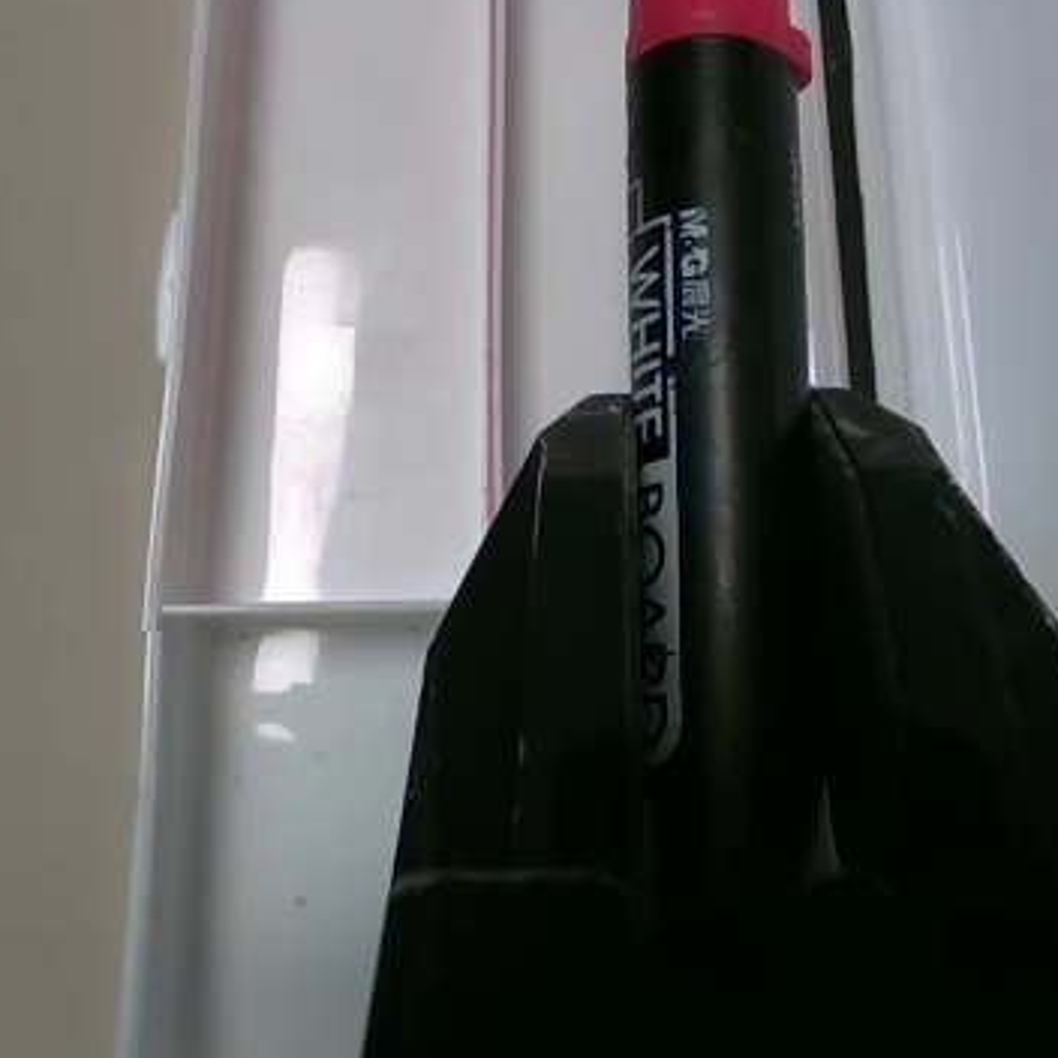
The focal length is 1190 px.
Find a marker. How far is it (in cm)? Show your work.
Location: (719, 58)
Endpoints: (632, 363), (807, 360)
Apparent size = sqrt((807 - 632)^2 + (363 - 360)^2) = 175 px
Actual size: about 1.6 cm
Depth = focal length * actual size / apparent size = 1190 * 1.6 / 175 = 10.9 cm
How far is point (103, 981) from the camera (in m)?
0.129
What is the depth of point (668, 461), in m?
0.106
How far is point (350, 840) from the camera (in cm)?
13.6
